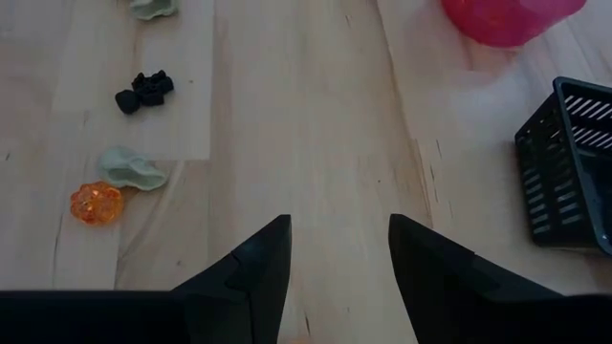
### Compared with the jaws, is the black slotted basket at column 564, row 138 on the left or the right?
Pretty sure it's right.

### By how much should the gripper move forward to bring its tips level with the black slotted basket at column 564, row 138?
Around 8.5 cm forward.

